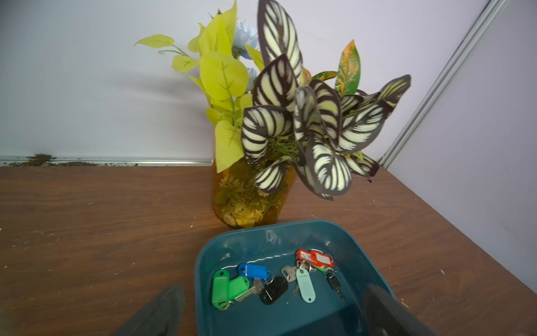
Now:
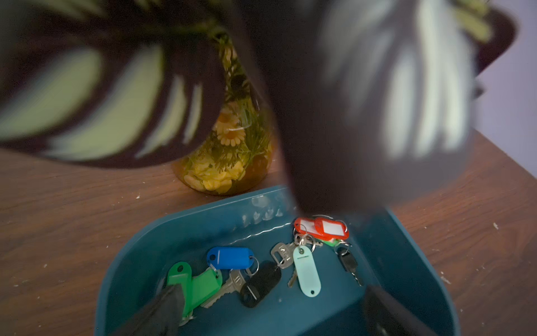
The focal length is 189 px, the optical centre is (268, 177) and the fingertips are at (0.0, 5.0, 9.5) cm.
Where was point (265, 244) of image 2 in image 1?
[276, 265]
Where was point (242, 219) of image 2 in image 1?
[262, 244]
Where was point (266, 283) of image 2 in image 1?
[278, 290]
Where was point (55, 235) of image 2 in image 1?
[139, 245]
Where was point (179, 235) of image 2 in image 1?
[226, 247]
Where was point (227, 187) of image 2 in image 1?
[251, 225]
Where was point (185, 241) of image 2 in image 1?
[227, 255]
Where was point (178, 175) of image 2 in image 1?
[218, 214]
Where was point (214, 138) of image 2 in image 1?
[255, 191]
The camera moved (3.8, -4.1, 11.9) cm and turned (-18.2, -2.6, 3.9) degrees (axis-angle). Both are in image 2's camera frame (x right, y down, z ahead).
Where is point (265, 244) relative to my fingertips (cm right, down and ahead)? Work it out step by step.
Same point in image 1: (276, 265)
Lens distortion: small, but non-square pixels can throw off triangulation
Estimated depth ≈ 21.3 cm
Right of the camera ≈ -0.4 cm
Down from the camera ≈ 7.0 cm
Offset = (right, down, depth) − fingertips = (-0.4, 7.0, 21.3) − (0.0, 5.0, 9.5) = (-0.4, 2.0, 11.8) cm
Between the fingers? no
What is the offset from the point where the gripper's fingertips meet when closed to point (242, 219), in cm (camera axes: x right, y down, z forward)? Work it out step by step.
Same point in image 1: (262, 244)
Lens distortion: small, but non-square pixels can throw off triangulation
Estimated depth ≈ 19.9 cm
Right of the camera ≈ -2.8 cm
Down from the camera ≈ 4.0 cm
Offset = (right, down, depth) − fingertips = (-2.8, 4.0, 19.9) − (0.0, 5.0, 9.5) = (-2.8, -1.0, 10.4) cm
Between the fingers? no
